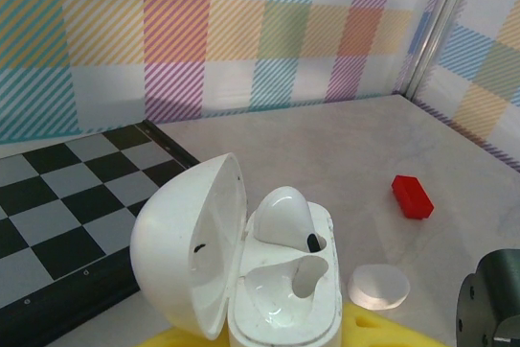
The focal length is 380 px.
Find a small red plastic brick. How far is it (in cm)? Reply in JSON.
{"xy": [414, 201], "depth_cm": 48.0}
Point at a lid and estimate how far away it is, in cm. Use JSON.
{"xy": [189, 228], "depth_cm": 6.0}
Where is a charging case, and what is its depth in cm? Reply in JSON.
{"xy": [201, 266], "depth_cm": 6.4}
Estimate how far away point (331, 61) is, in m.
0.693
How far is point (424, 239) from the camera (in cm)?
46.1
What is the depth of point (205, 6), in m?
0.495
